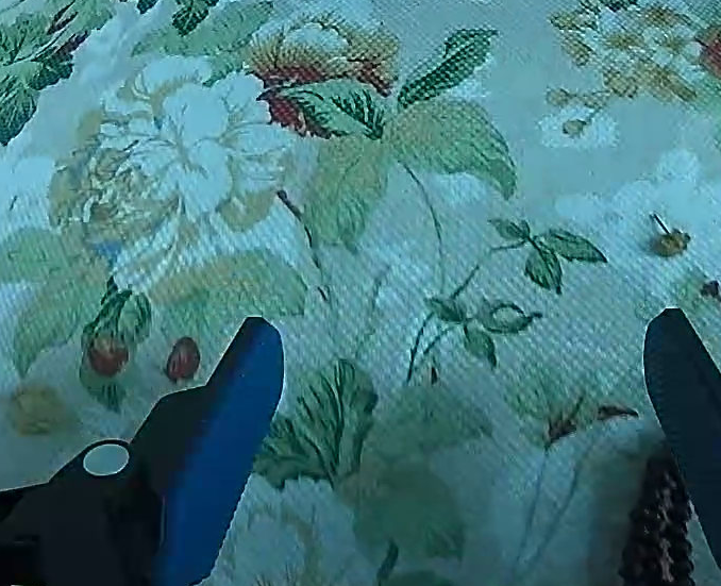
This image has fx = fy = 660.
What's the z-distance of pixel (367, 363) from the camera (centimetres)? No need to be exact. 16 cm.
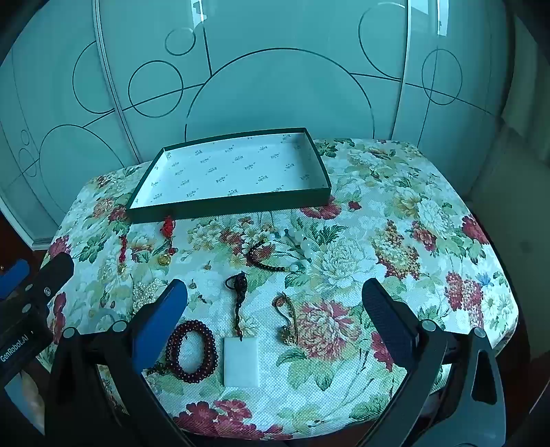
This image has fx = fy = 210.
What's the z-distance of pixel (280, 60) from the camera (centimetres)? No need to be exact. 36 cm.
